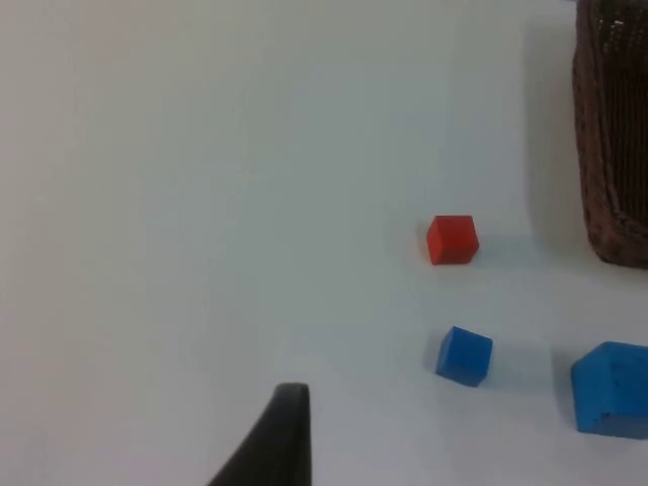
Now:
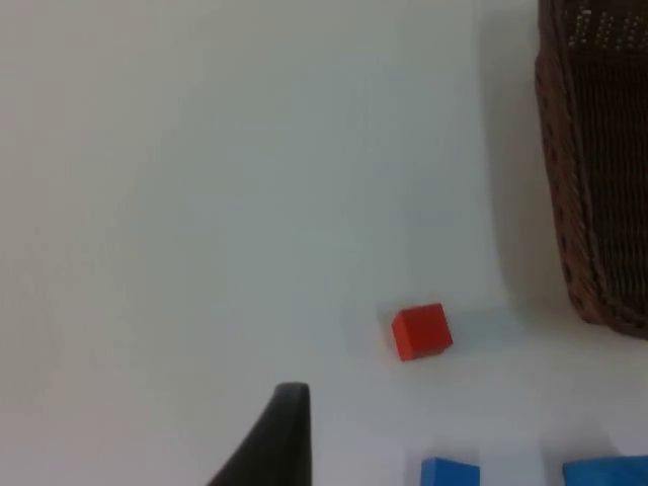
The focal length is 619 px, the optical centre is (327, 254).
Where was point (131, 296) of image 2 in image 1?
[213, 180]
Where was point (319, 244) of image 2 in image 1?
[372, 168]
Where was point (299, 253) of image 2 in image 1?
[354, 172]
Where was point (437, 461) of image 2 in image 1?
[455, 329]
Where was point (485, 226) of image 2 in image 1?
[517, 176]
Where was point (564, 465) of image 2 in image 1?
[573, 365]
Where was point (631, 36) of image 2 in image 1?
out of view
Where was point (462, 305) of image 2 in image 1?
[490, 231]
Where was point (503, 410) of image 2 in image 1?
[519, 315]
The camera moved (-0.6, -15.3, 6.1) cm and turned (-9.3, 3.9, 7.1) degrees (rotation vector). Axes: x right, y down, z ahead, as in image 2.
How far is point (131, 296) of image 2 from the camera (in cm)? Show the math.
Same point in image 1: (213, 180)
Lens distortion: small
With the camera's turn undone = (213, 180) rotated by (9.3, -3.9, -7.1) degrees = (149, 92)
Parallax in y = 92 - 296 = -204 px
Pixels from centre = 92 - 254 = -162 px
Depth = (focal length * move down - pixels from centre * move ahead) / parallax = (619 * (-15.3) - (-162) * 6.1) / (-204) = (-9470.7 - (-988.2)) / (-204) = -8482.5 / (-204) = 41.6 cm
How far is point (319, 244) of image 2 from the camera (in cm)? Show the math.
Same point in image 1: (372, 168)
Lens distortion: small
With the camera's turn undone = (372, 168) rotated by (9.3, -3.9, -7.1) degrees = (313, 60)
Parallax in y = 60 - 244 = -184 px
Pixels from centre = 60 - 254 = -194 px
Depth = (focal length * move down - pixels from centre * move ahead) / parallax = (619 * (-15.3) - (-194) * 6.1) / (-184) = (-9470.7 - (-1183.4)) / (-184) = -8287.3 / (-184) = 45.0 cm
